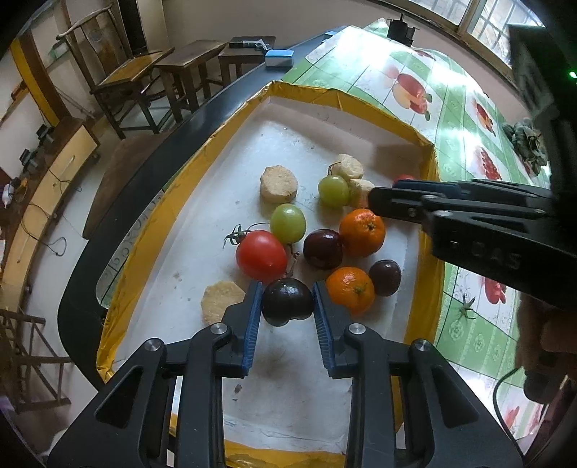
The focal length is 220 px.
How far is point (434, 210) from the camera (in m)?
0.090
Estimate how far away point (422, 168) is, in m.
0.195
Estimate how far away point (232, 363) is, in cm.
6.6
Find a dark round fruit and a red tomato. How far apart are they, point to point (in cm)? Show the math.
Dark round fruit: at (385, 272), depth ≈ 14.6 cm
Red tomato: at (261, 257), depth ≈ 13.6 cm
Difference in the image plane ≈ 8.7 cm
Depth difference = 14.6 − 13.6 = 1.0 cm
Total distance = √(difference in the image plane² + depth difference²) = √(8.7² + 1.0²) = 8.8 cm
